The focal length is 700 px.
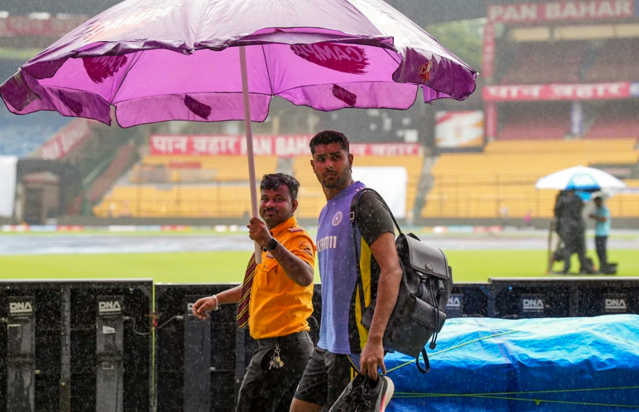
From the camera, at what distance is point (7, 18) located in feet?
121

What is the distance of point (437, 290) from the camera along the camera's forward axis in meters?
2.74

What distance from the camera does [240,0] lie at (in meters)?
2.68

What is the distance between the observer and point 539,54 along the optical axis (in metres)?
39.8

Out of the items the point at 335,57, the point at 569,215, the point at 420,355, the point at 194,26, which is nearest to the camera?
the point at 194,26

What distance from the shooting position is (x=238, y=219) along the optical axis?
36.0m

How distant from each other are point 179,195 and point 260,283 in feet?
111

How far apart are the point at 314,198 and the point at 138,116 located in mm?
33043

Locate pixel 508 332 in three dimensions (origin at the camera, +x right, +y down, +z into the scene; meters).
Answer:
(1.19, 0.80, 4.38)

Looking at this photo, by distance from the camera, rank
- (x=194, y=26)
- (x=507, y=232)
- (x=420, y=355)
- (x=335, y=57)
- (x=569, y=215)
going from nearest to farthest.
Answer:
(x=194, y=26) < (x=335, y=57) < (x=420, y=355) < (x=569, y=215) < (x=507, y=232)

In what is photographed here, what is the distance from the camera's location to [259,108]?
14.3 feet

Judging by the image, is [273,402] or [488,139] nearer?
[273,402]

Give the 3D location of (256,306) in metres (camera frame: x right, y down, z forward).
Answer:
(-0.32, 0.51, 3.51)

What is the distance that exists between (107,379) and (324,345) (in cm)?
268

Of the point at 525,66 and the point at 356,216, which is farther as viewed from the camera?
the point at 525,66

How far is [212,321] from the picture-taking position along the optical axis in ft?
16.9

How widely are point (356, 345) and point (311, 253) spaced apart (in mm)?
805

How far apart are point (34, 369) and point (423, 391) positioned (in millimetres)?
2803

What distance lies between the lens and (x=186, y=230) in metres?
35.7

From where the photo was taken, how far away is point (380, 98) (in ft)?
13.0

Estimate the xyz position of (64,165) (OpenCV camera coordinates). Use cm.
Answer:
(-1361, -215, 3712)

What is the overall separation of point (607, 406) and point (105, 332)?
3376mm

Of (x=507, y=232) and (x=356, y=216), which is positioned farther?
(x=507, y=232)
